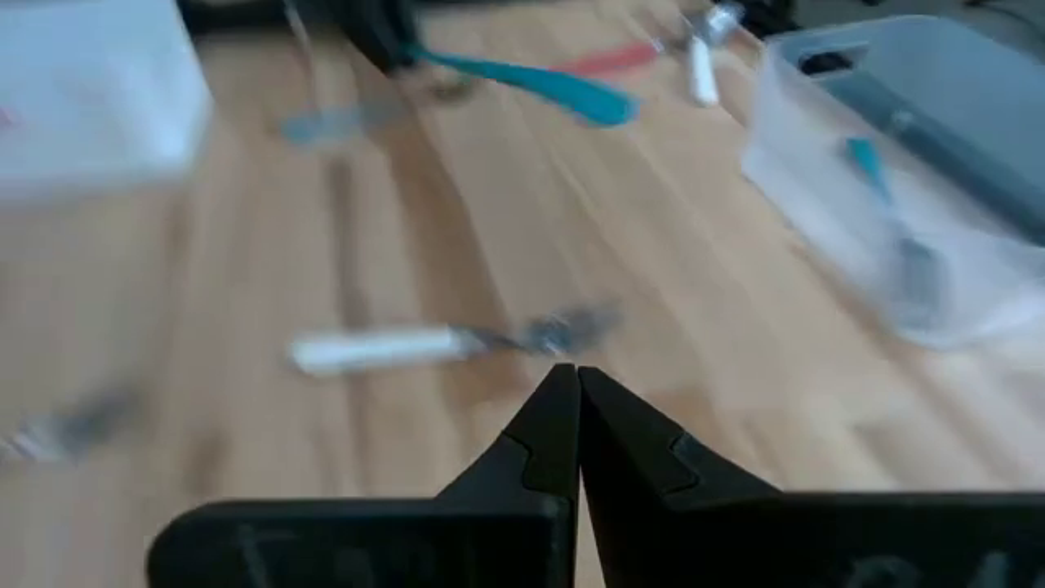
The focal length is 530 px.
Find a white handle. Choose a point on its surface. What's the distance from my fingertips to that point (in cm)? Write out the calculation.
Where the fingertips would meet: pixel (583, 383), depth ~ 10.9 cm
White handle: pixel (332, 353), depth ~ 26.8 cm
Forward = object depth - fingertip depth = 26.8 - 10.9 = 15.9 cm
Right of the fingertips ~ -11.2 cm
Down from the fingertips ~ 1.2 cm
Straight-line distance = sqrt(forward**2 + right**2 + down**2) = sqrt(15.9**2 + (-11.2)**2 + 1.2**2) = 19.5 cm
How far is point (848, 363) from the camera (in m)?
0.270
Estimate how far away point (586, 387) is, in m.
0.092
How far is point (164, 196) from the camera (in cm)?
35.9
